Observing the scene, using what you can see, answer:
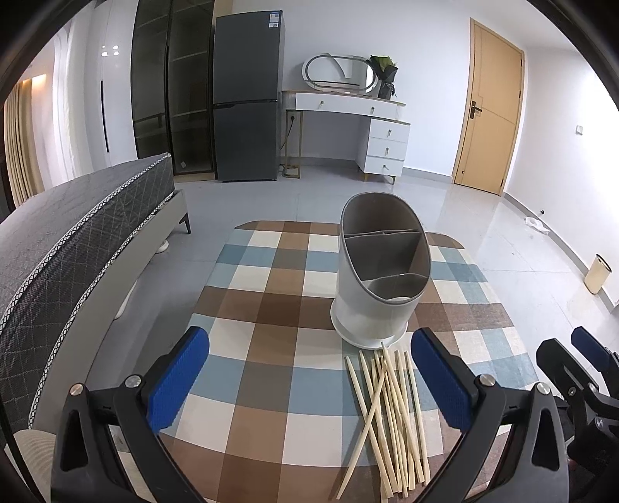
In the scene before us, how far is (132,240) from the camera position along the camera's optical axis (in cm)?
65.9

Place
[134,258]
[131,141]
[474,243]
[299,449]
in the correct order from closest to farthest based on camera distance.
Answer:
1. [299,449]
2. [134,258]
3. [474,243]
4. [131,141]

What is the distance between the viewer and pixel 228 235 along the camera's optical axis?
1.160 meters

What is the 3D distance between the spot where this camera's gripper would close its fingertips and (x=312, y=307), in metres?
0.238

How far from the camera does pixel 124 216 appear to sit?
2.049ft

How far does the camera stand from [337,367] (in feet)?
0.939

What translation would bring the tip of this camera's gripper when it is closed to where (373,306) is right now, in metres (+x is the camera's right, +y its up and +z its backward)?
(0.069, -0.011, -0.116)

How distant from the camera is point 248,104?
54.13 inches

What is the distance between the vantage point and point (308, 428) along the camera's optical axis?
8.68 inches

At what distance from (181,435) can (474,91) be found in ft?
10.202

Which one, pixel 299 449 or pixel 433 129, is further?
pixel 433 129

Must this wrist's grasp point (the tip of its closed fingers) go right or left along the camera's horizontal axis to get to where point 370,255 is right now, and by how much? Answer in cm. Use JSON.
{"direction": "right", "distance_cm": 7.3}

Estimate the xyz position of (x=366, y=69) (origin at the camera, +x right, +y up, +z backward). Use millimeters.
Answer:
(510, 1728, -1557)

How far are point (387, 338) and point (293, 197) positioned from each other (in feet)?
4.596

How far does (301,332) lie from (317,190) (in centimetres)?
147.7

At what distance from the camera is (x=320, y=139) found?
2.070m

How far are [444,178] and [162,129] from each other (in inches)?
112.68

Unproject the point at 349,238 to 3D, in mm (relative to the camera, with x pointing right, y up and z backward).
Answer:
(43, 27, -254)

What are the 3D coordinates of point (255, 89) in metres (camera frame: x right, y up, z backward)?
(-0.369, 1.211, -1.305)

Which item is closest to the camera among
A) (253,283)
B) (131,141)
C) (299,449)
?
(299,449)

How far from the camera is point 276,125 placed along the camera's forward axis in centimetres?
149.8

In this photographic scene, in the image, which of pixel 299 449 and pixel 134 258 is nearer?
pixel 299 449

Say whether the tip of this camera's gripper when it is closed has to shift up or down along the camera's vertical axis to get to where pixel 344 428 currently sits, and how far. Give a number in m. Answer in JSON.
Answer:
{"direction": "down", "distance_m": 0.151}

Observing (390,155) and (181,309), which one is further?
(390,155)

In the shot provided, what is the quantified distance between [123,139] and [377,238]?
2414mm

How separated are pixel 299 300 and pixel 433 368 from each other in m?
0.304

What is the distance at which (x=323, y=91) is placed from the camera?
4.650 feet
